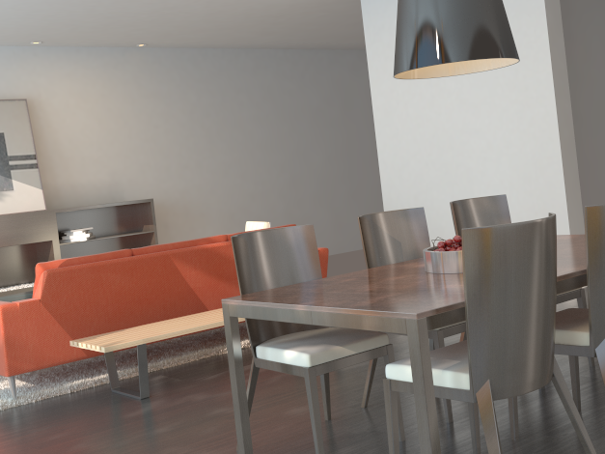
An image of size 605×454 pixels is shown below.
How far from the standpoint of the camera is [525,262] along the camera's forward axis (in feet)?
9.21

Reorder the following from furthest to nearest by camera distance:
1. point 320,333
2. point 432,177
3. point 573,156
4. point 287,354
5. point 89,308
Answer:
point 432,177 > point 573,156 > point 89,308 > point 320,333 > point 287,354

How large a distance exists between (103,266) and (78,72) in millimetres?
5703

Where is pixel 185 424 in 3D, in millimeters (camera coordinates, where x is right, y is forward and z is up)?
(-600, 4469, -1013)

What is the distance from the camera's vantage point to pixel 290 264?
411 cm

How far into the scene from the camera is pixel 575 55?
916cm

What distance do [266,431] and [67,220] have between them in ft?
22.3

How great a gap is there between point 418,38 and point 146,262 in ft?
9.31

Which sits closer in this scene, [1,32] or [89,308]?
[89,308]

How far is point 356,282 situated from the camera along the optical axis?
148 inches

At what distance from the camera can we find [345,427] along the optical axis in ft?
13.4

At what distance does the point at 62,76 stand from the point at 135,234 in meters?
2.16

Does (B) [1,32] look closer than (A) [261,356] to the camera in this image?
No

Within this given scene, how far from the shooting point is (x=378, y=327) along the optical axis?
2.93 m

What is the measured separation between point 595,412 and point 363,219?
144 centimetres

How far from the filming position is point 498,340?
111 inches

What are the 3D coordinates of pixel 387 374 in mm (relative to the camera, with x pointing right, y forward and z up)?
(312, 3169, -539)

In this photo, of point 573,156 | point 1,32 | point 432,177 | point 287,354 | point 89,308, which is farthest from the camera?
point 1,32

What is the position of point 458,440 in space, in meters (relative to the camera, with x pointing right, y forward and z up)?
(0.67, 3.70, -0.91)

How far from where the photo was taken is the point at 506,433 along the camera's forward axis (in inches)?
147

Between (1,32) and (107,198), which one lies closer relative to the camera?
(1,32)

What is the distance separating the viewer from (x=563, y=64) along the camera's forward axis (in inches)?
286

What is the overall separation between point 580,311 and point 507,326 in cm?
106
